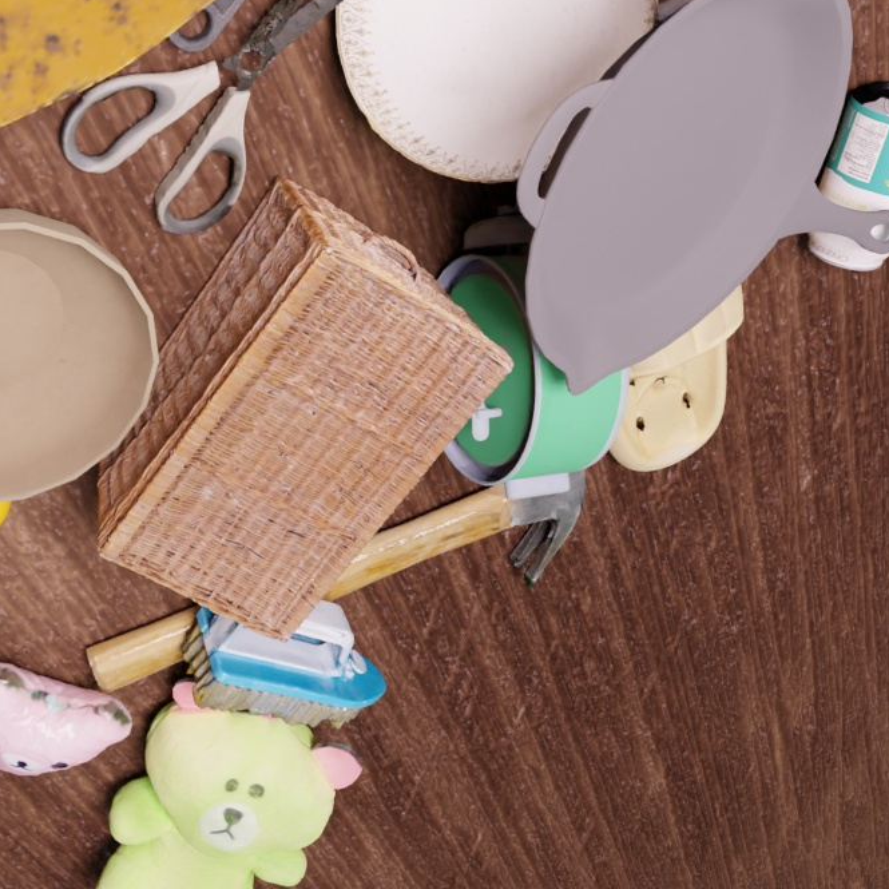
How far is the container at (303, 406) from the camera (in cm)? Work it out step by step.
Edge pixels: (401, 243), (168, 589)
Physical span ~ 20.8 cm
Apparent span = sqrt((401 - 168)**2 + (589 - 243)**2) = 417 px
Focal length ~ 1230 px
Depth = focal length * physical span / apparent span = 1230 * 20.8 / 417 = 61.4 cm
